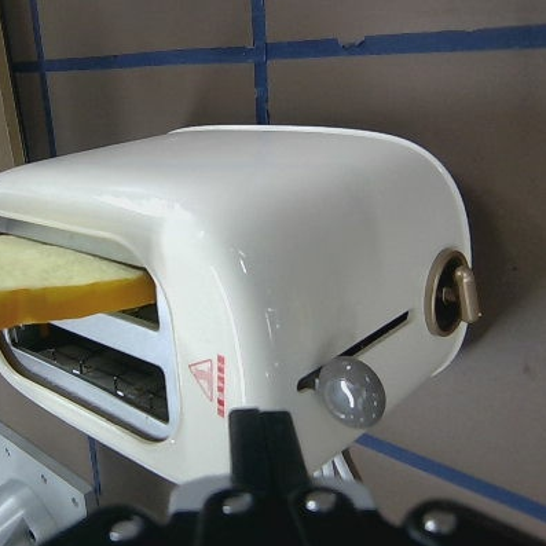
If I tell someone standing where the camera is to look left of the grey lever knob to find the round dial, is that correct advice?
no
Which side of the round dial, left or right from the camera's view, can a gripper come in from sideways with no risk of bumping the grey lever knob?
right
